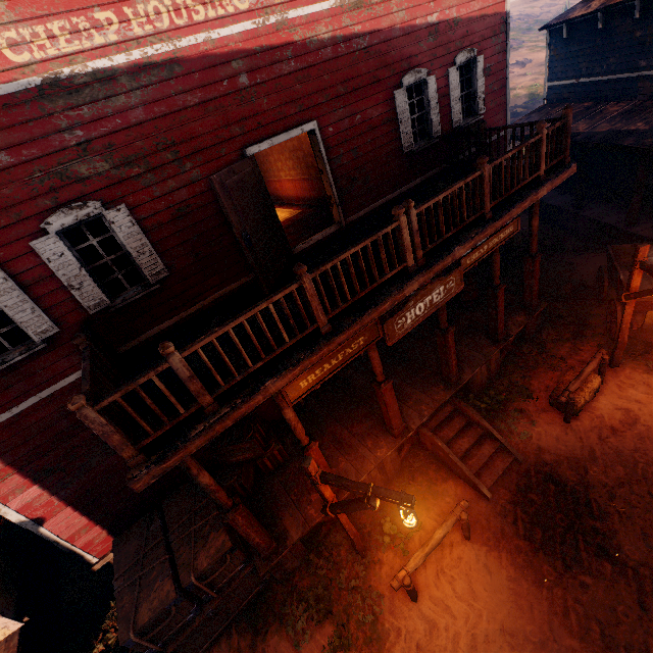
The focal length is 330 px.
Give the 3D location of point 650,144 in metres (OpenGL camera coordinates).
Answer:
(9.26, 5.21, -9.34)

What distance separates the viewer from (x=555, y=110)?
1427 centimetres

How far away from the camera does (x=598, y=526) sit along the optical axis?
234 inches

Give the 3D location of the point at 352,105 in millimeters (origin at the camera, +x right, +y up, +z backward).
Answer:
(585, 4966, -7340)

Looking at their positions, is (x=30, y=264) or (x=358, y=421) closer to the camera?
(x=30, y=264)

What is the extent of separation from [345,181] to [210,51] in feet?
11.6

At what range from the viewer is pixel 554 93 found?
48.3 ft

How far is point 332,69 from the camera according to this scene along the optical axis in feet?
22.4

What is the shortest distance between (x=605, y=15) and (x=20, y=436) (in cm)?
2083

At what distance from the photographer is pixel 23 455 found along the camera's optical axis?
593 centimetres

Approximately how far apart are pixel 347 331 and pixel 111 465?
5.93 meters

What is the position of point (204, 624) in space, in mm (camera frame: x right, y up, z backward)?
(-2268, -5552, -6074)

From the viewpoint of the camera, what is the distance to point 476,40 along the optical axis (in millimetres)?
8719

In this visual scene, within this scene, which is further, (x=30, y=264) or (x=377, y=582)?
(x=377, y=582)

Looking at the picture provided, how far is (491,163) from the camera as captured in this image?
583 centimetres

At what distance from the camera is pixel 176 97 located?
18.1 feet

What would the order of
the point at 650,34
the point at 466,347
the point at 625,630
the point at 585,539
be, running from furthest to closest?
the point at 650,34, the point at 466,347, the point at 585,539, the point at 625,630

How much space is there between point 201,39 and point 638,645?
11.6 m

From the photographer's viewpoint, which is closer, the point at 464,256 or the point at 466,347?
the point at 464,256

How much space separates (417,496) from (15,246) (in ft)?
28.8

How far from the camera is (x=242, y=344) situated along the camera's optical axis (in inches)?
210

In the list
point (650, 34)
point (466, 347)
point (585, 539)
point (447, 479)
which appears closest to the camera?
point (585, 539)

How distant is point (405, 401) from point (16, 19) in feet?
30.8
